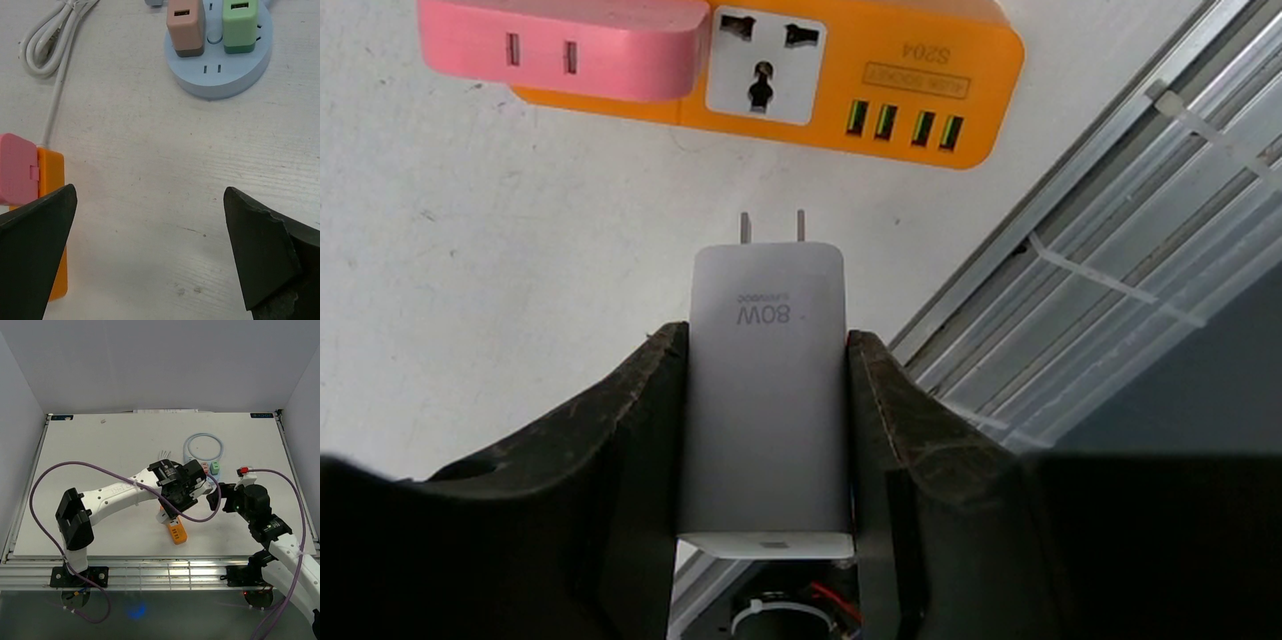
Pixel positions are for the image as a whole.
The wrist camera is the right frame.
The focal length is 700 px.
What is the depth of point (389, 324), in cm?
32.4
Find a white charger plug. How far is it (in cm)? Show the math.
Position in the image: (768, 403)
Edge pixels: (759, 243), (765, 558)
Span in the image = √((765 − 759)² + (558 − 243)²) = 315 px
Real span ≈ 6.1 cm
Depth = focal length × real span ÷ span in the image = 700 × 6.1 ÷ 315 = 13.6 cm
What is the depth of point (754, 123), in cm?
22.7
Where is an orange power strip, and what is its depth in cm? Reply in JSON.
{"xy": [928, 22], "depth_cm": 20.6}
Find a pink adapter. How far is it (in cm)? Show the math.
Position in the image: (563, 35)
Edge pixels: (416, 15), (703, 53)
Span in the image = √((703 − 416)² + (53 − 15)²) = 290 px
Real span ≈ 6.5 cm
Depth = focal length × real span ÷ span in the image = 700 × 6.5 ÷ 290 = 15.7 cm
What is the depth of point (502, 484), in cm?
6.7
